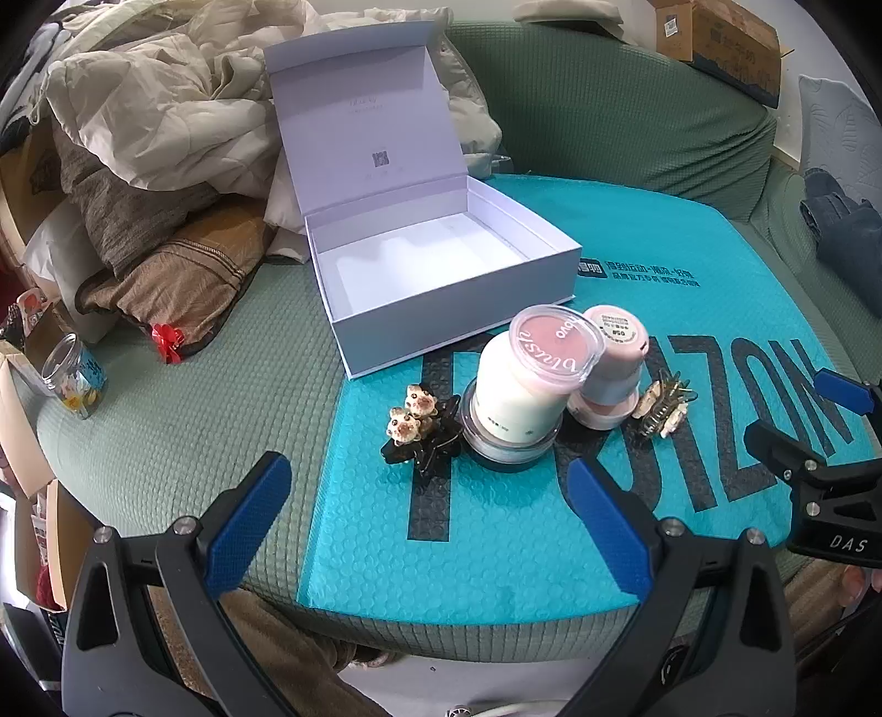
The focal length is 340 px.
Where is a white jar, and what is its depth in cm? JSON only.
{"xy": [531, 367], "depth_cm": 15.3}
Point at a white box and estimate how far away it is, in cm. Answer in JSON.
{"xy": [424, 257], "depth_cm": 36.6}
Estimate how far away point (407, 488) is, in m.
0.20
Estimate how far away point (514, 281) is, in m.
0.26
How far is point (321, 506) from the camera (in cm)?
19.6
